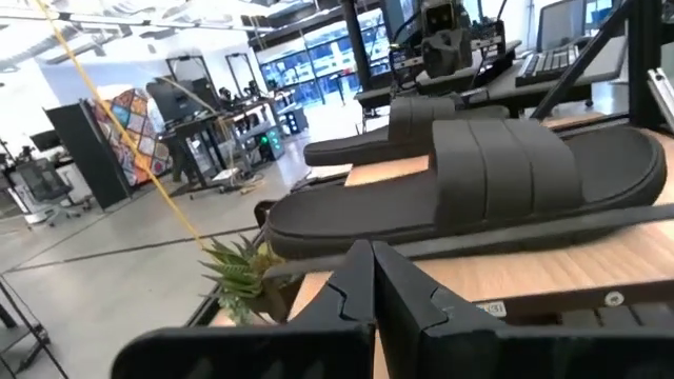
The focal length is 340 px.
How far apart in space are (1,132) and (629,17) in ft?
19.252

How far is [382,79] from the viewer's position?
1.282m

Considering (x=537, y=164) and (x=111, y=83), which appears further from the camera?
(x=111, y=83)

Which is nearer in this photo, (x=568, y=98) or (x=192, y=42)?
(x=568, y=98)

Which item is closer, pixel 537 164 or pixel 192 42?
pixel 537 164

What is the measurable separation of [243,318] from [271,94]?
15.587 feet

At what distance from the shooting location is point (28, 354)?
2.030 meters

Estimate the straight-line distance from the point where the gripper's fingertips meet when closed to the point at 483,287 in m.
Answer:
0.099

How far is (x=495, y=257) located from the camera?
0.195 m

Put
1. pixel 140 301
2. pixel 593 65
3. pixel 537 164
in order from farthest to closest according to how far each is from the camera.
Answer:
1. pixel 140 301
2. pixel 593 65
3. pixel 537 164

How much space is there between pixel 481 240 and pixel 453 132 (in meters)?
0.081

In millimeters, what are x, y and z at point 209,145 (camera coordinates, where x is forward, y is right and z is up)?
(4511, -1734, 633)

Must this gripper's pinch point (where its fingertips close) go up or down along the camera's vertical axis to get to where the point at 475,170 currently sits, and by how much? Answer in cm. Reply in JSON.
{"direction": "up", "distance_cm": 3.2}

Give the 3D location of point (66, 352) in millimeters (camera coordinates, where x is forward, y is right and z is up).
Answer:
(1996, -1615, -938)

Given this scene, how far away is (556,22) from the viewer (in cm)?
332.3

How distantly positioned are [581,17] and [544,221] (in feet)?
13.515

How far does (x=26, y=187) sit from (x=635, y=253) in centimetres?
598.5

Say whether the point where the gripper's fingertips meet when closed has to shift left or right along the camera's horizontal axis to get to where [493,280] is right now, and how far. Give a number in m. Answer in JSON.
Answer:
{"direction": "right", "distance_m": 0.072}

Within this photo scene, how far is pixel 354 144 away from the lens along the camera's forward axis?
430mm

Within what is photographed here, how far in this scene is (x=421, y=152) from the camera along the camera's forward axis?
398 millimetres

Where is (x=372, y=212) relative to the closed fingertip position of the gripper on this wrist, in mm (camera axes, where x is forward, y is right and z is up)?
(124, 12, 6)

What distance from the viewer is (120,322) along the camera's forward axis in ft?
7.025

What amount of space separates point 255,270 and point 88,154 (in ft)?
17.892

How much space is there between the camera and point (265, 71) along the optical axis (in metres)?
4.846

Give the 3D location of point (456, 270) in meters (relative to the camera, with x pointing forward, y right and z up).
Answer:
(0.195, 0.067, -0.044)

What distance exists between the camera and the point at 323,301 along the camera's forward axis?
0.066 m

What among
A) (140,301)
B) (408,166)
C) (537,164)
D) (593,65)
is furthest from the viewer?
(140,301)
